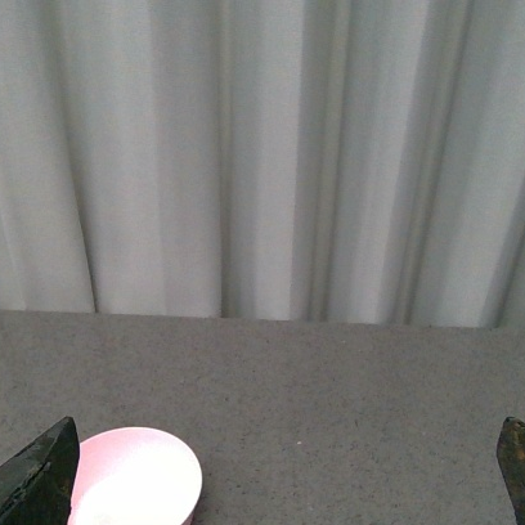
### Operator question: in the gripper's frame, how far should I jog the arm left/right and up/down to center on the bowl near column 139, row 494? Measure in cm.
9.3 centimeters to the left, 28.8 centimeters down.

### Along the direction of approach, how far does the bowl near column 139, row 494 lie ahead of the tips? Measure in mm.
231 millimeters.

